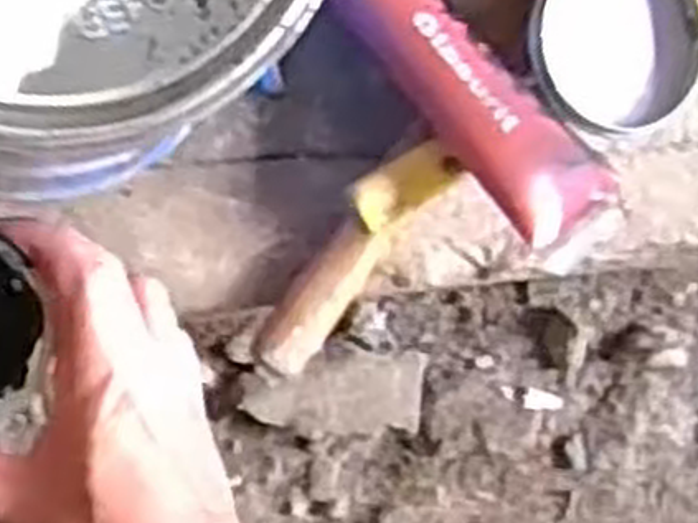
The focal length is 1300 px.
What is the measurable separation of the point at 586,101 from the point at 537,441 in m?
0.18

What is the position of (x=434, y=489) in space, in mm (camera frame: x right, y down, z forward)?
(41, 111, 637)

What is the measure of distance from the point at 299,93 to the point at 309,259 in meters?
0.07

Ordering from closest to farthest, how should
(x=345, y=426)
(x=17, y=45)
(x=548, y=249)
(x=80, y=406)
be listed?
(x=17, y=45), (x=80, y=406), (x=548, y=249), (x=345, y=426)

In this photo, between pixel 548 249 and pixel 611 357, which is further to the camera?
pixel 611 357

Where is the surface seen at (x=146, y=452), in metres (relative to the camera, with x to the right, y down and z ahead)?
(-0.068, 0.065, 0.434)

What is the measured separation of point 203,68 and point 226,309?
23.7 centimetres

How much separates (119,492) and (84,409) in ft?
0.10

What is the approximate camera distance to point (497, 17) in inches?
22.63

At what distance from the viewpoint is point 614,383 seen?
660 millimetres

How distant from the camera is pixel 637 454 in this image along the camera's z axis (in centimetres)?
67.0

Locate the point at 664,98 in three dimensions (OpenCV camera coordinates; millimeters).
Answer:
(132, -69, 567)

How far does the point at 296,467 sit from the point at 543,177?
0.607 feet

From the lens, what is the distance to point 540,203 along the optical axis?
0.53 m

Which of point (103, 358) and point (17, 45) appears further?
point (103, 358)

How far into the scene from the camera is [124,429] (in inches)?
17.00

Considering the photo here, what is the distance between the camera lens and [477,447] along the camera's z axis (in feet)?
2.08

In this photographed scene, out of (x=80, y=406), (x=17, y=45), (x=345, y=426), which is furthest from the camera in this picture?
(x=345, y=426)

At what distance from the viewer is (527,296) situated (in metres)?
0.63

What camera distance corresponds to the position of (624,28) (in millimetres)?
561

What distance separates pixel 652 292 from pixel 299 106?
0.21 metres

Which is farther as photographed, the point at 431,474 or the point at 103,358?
the point at 431,474

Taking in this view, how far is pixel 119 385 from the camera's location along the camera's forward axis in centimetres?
43.7
